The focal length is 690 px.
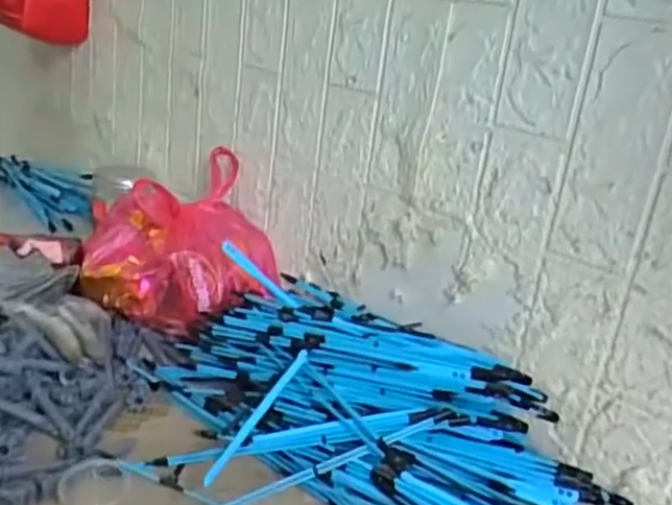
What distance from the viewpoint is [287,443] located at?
0.564 m

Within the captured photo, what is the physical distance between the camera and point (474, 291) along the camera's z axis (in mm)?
671

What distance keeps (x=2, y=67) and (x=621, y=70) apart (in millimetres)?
1253

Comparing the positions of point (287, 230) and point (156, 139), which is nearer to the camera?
point (287, 230)

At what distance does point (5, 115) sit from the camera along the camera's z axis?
1389 mm

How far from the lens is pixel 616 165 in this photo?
21.88 inches

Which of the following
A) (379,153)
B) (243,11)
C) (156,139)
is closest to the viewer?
(379,153)

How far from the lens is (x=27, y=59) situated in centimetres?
123.7

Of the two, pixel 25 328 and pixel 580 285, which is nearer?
pixel 580 285

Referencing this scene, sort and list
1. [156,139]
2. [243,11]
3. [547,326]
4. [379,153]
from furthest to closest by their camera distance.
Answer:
1. [156,139]
2. [243,11]
3. [379,153]
4. [547,326]

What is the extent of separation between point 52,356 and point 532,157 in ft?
1.605

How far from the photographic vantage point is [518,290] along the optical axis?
0.640 metres

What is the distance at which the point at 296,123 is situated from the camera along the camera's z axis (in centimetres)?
80.1

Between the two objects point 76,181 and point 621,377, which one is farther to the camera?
point 76,181

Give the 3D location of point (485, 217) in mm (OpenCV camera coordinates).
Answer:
(141, -33, 649)

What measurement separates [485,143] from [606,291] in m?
0.170

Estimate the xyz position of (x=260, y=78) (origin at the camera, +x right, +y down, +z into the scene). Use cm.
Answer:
(-9.1, -21.0, 83.5)

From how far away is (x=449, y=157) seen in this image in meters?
0.664

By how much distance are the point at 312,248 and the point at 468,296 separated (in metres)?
0.216

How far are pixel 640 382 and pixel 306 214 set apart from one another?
407 mm

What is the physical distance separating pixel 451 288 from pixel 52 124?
0.889m

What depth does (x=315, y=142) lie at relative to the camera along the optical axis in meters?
0.787

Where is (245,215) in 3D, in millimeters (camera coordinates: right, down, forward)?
(-116, -48, 889)
